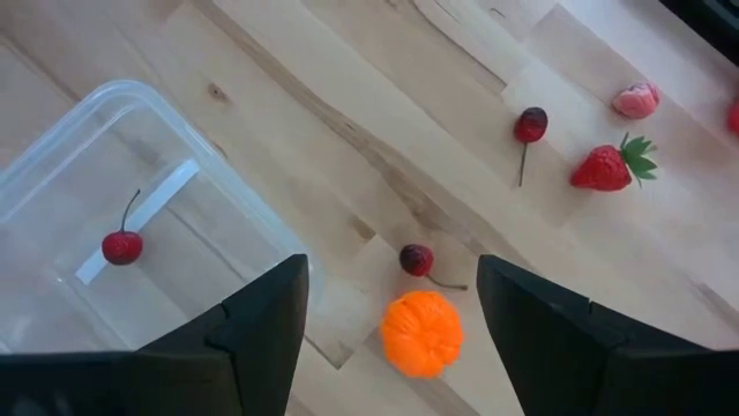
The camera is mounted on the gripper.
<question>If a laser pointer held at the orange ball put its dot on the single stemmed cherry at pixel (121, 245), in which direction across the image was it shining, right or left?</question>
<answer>left</answer>
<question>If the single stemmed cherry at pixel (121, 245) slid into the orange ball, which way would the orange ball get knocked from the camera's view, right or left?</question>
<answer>right</answer>
